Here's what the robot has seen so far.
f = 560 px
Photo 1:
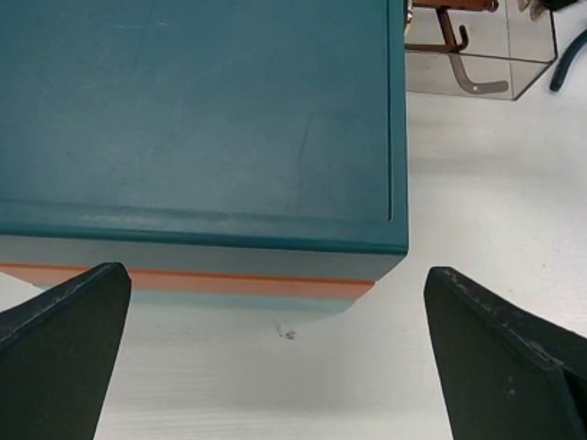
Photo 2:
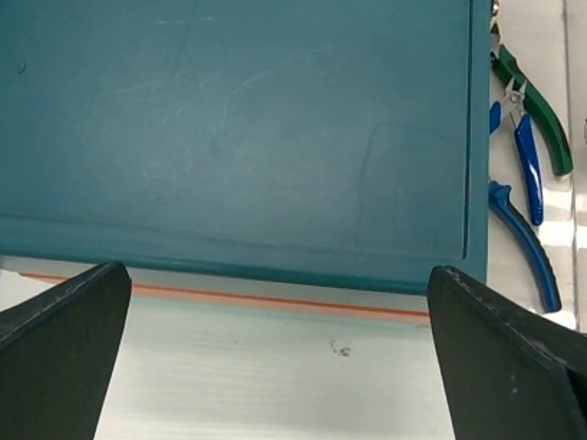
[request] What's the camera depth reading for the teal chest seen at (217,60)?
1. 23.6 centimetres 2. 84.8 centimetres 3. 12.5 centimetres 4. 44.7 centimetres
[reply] 1.
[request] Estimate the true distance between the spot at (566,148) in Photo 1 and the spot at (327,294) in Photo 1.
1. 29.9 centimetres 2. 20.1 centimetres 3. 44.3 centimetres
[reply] 1.
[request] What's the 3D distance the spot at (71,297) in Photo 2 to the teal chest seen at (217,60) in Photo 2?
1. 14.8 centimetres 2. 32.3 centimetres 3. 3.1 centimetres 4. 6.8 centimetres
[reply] 1.
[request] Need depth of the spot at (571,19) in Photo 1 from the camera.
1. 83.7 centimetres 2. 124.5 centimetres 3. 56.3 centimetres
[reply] 3.
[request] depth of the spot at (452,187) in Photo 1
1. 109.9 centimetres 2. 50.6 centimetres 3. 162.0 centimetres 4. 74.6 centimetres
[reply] 2.
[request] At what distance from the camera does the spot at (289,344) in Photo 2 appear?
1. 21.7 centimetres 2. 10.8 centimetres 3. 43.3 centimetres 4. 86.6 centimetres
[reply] 3.
